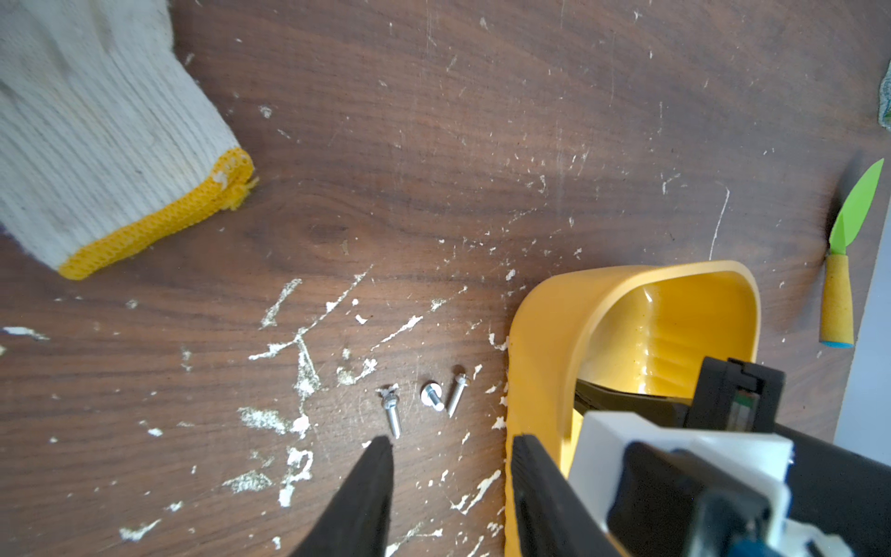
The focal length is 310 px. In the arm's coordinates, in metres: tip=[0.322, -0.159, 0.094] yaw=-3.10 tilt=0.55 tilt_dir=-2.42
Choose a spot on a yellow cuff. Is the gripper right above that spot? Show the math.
Yellow cuff: pixel (224, 190)
Where the gripper would land: (383, 355)
Gap right in the image ≈ -0.063 m
Gap up in the image ≈ 0.078 m
Image right, in the arm's axes = (cos(yaw), sin(yaw)) = (cos(-3.10), sin(-3.10)) = (-0.999, -0.042)
Image up, in the arm's axes = (-sin(yaw), cos(yaw)) = (0.042, -0.999)
Move = gap right × image right + gap up × image up = -0.063 × (-0.999, -0.042) + 0.078 × (0.042, -0.999) = (0.066, -0.075) m
New position = tip + move = (0.322, -0.159) + (0.066, -0.075) = (0.388, -0.234) m
Length of the move = √(0.066² + (-0.075)²) = 0.100 m
Lined up (within 0.02 m)? 0.100 ≥ 0.02, so no
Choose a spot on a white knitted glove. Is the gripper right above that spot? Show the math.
White knitted glove: pixel (125, 161)
Where the gripper would land: (383, 355)
Gap right in the image ≈ -0.091 m
Gap up in the image ≈ 0.086 m
Image right, in the arm's axes = (cos(yaw), sin(yaw)) = (cos(-3.10), sin(-3.10)) = (-0.999, -0.042)
Image up, in the arm's axes = (-sin(yaw), cos(yaw)) = (0.042, -0.999)
Move = gap right × image right + gap up × image up = -0.091 × (-0.999, -0.042) + 0.086 × (0.042, -0.999) = (0.095, -0.082) m
New position = tip + move = (0.322, -0.159) + (0.095, -0.082) = (0.417, -0.241) m
Length of the move = √(0.095² + (-0.082)²) = 0.125 m
Lined up (within 0.02 m)? 0.125 ≥ 0.02, so no
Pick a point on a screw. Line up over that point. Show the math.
Screw: pixel (459, 378)
Where the gripper would land: (383, 355)
Gap right in the image ≈ 0.043 m
Gap up in the image ≈ -0.019 m
Image right, in the arm's axes = (cos(yaw), sin(yaw)) = (cos(-3.10), sin(-3.10)) = (-0.999, -0.042)
Image up, in the arm's axes = (-sin(yaw), cos(yaw)) = (0.042, -0.999)
Move = gap right × image right + gap up × image up = 0.043 × (-0.999, -0.042) + (-0.019) × (0.042, -0.999) = (-0.044, 0.017) m
New position = tip + move = (0.322, -0.159) + (-0.044, 0.017) = (0.278, -0.142) m
Length of the move = √((-0.044)² + 0.017²) = 0.047 m
Already lined up (within 0.02 m)? 0.047 ≥ 0.02, so no
